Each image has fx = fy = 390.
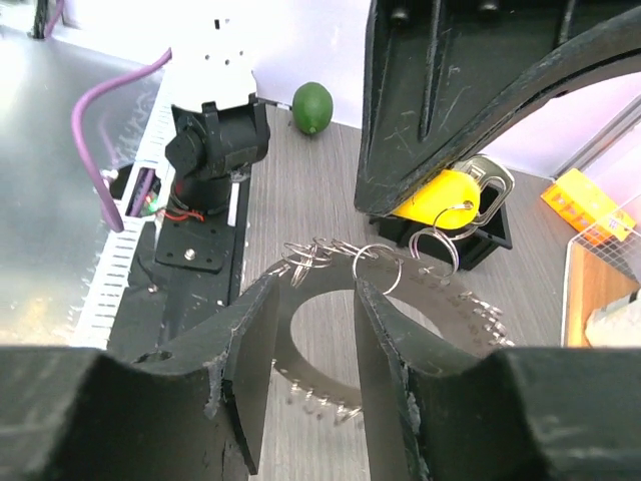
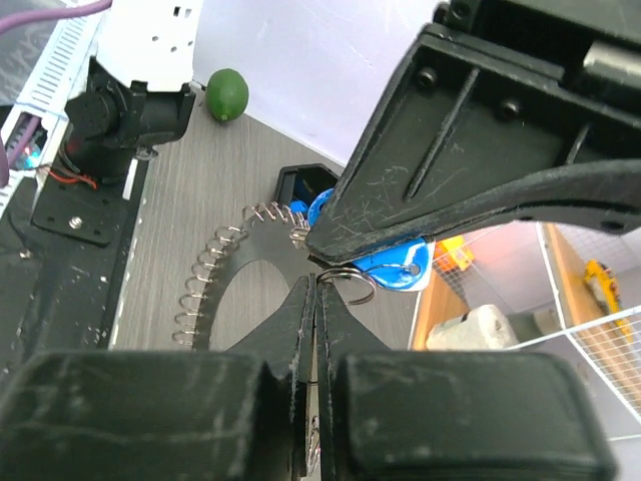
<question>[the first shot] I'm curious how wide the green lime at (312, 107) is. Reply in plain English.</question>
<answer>It's about 2.5 in across.</answer>
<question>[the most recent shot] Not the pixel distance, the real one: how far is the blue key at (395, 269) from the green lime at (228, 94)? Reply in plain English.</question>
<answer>Close to 20.6 in.</answer>
